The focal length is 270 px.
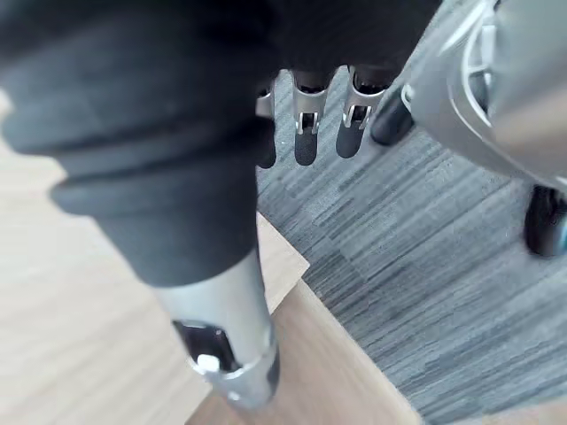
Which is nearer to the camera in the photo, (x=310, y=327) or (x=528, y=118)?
(x=528, y=118)

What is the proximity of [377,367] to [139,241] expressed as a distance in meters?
0.692

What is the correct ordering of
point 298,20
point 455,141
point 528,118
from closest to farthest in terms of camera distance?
point 298,20 → point 528,118 → point 455,141

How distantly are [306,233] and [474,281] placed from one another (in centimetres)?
34.6

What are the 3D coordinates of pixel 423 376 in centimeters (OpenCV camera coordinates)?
(32.3, 33.6, 58.1)

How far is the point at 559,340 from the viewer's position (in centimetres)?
48.9

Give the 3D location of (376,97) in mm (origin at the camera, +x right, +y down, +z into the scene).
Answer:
(48, -59, 126)

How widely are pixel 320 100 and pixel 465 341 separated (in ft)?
2.054

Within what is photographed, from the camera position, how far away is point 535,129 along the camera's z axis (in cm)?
17.2

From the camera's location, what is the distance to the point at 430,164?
20.64 inches

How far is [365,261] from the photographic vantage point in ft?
1.942

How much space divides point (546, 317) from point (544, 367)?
10.1 centimetres

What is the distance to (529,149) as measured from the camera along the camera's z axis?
187 millimetres

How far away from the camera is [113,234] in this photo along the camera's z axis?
6.1 cm

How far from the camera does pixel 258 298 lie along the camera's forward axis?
0.078m

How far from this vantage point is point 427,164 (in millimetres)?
525

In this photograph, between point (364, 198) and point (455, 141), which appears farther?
point (364, 198)

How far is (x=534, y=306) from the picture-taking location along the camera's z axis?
1.631ft

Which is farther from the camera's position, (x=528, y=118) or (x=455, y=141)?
(x=455, y=141)

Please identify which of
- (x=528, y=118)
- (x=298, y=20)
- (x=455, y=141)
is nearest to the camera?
(x=298, y=20)

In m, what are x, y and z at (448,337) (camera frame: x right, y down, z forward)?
(0.359, 0.239, 0.555)

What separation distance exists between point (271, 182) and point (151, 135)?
1.974 feet

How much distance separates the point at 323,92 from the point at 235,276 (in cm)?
10.9
